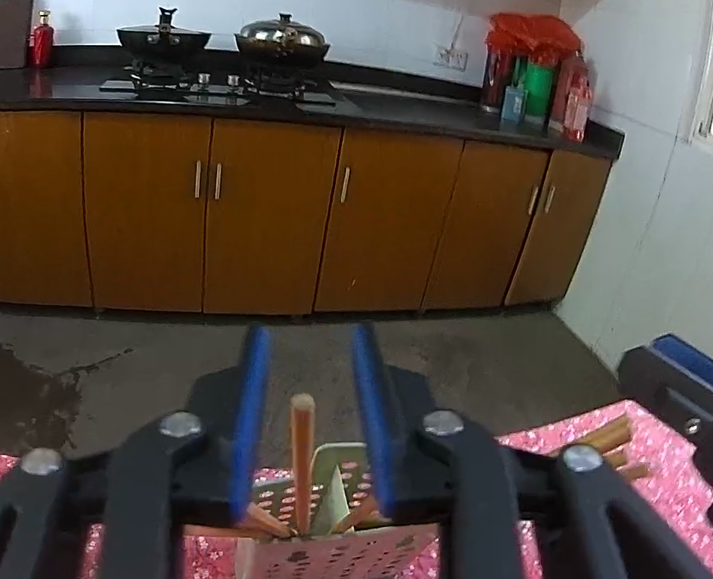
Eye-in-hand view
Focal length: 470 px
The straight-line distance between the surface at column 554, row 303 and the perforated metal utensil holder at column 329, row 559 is 2.03 metres.
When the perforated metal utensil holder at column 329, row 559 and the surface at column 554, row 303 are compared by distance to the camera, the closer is the perforated metal utensil holder at column 329, row 559.
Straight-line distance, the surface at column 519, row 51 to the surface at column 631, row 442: 1.70 metres.
